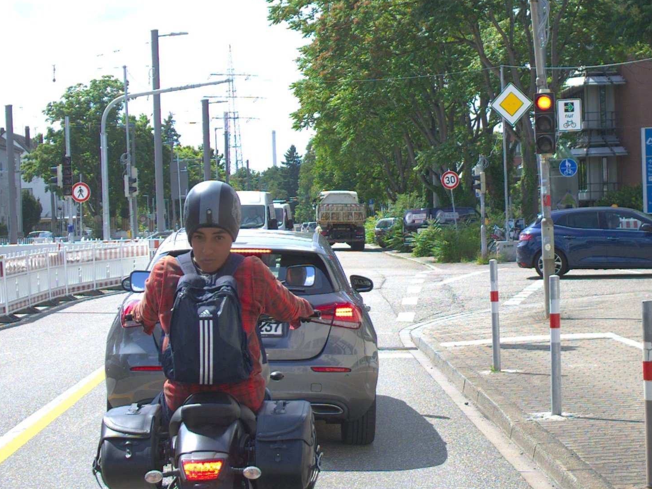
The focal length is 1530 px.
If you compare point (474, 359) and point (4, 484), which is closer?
point (4, 484)

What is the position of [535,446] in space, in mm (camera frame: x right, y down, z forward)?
(1360, 1305, 9929)

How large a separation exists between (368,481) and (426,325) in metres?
12.9

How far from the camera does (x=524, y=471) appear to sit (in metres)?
9.27

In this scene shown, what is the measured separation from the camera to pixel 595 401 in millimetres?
11624

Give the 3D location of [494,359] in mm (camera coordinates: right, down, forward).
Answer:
(1712, 1165, 15576)

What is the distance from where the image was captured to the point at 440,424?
37.5ft

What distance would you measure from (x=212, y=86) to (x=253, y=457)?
4098 cm

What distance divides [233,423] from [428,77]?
5940cm

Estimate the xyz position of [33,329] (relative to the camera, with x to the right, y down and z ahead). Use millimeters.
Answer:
(-4384, 1265, 22993)

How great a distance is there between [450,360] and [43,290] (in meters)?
13.0

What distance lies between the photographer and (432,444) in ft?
34.4

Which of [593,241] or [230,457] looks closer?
[230,457]

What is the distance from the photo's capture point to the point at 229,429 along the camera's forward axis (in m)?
5.60

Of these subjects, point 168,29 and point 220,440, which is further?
point 168,29

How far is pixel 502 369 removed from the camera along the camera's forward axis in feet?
47.1

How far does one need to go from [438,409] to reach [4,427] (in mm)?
3450

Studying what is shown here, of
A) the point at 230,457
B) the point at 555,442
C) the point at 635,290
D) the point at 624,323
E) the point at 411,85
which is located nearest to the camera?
the point at 230,457

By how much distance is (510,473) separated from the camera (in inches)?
363

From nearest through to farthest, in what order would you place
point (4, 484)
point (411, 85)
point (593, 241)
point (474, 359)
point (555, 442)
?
1. point (4, 484)
2. point (555, 442)
3. point (474, 359)
4. point (593, 241)
5. point (411, 85)

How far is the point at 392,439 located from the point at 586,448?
1744mm

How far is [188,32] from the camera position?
56.9 meters

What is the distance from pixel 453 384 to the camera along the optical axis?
1435 cm
